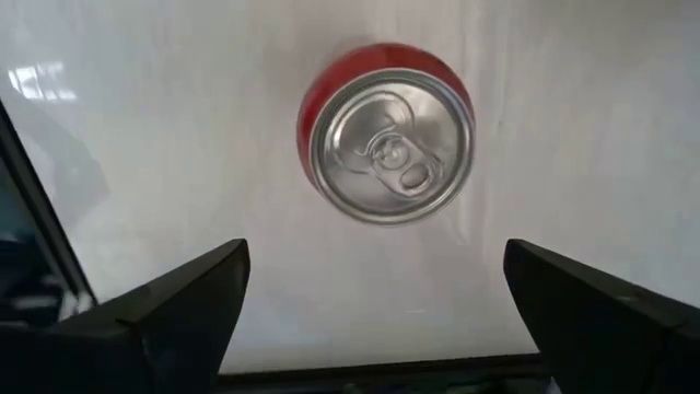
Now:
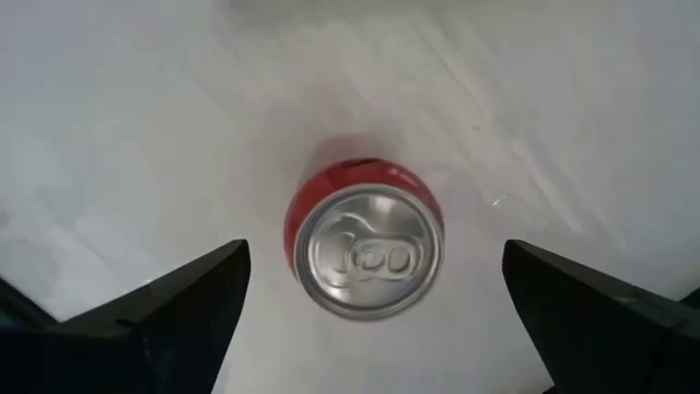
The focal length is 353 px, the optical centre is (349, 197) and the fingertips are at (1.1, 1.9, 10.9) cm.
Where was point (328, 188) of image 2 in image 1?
[383, 62]
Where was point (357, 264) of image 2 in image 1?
[375, 152]
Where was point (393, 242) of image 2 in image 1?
[421, 155]
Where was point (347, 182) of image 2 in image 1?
[405, 63]
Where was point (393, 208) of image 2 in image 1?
[439, 117]
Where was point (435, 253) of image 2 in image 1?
[449, 188]
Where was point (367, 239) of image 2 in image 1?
[401, 135]
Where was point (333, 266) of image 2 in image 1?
[352, 139]
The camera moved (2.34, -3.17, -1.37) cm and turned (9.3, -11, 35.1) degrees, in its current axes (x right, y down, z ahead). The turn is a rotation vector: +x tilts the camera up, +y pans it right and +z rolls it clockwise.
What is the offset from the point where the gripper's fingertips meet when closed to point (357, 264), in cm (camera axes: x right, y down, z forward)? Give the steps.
Same point in image 1: (375, 152)
Lens distortion: small
With the camera's turn undone = (375, 152) rotated by (-9.3, 11, -35.1) degrees = (426, 178)
Shift in y = 178 - 264 = -86 px
Pixels from centre = 178 - 197 = -19 px
Depth = (focal length * move down - pixels from centre * move ahead) / shift = (353 * (-3.17) - (-19) * (-1.37)) / (-86) = (-1119.01 - 26.03) / (-86) = -1145.04 / (-86) = 13.3 cm
Right of the camera = (x - centre x) * depth / focal length = (357 - 349) * 13.3 / 353 = 0.3 cm
Down from the camera = (y - centre y) * depth / focal length = (264 - 197) * 13.3 / 353 = 2.5 cm
Offset = (right, down, depth) - fingertips = (0.3, 2.5, 13.3) - (1.1, 1.9, 10.9) = (-0.8, 0.6, 2.4) cm
Is that point where the fingertips would close? no
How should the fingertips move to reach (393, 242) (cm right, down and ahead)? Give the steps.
Same point in image 1: (421, 155)
Lens distortion: small
With the camera's turn undone = (421, 155) rotated by (-9.3, 11, -35.1) degrees = (467, 153)
Shift in y = 153 - 242 = -89 px
Pixels from centre = 153 - 197 = -44 px
Depth = (focal length * move down - pixels from centre * move ahead) / shift = (353 * (-3.17) - (-44) * (-1.37)) / (-89) = (-1119.01 - 60.28) / (-89) = -1179.29 / (-89) = 13.3 cm
Right of the camera = (x - centre x) * depth / focal length = (393 - 349) * 13.3 / 353 = 1.7 cm
Down from the camera = (y - centre y) * depth / focal length = (242 - 197) * 13.3 / 353 = 1.7 cm
Offset = (right, down, depth) - fingertips = (1.7, 1.7, 13.3) - (1.1, 1.9, 10.9) = (0.6, -0.2, 2.4) cm
Is that point where the fingertips would close? no
